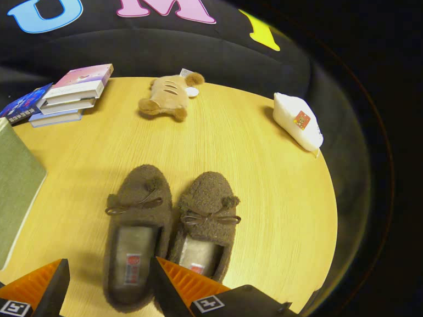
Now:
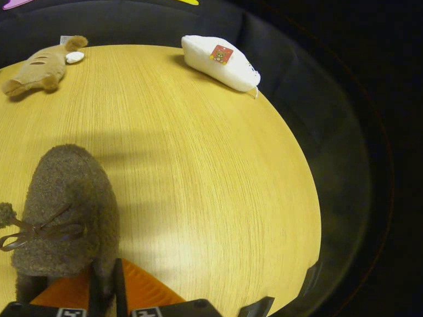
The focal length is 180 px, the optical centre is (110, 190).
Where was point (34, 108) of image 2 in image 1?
[166, 131]
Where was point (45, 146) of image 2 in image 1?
[182, 166]
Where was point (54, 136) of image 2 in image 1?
[187, 160]
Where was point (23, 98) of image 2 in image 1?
[154, 119]
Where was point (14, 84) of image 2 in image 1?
[154, 105]
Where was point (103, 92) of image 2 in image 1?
[220, 134]
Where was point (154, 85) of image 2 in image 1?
[253, 136]
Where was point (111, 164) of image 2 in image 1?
hidden
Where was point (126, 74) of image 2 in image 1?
[234, 121]
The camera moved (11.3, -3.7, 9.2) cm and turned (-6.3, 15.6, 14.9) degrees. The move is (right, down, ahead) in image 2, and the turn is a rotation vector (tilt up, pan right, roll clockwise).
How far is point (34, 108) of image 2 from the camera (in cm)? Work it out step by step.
Same point in image 1: (166, 131)
Lens distortion: too large to triangulate
Estimated depth ≈ 27.2 cm
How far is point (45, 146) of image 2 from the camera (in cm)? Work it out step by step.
Same point in image 1: (182, 166)
Lens distortion: too large to triangulate
Estimated depth ≈ 23.5 cm
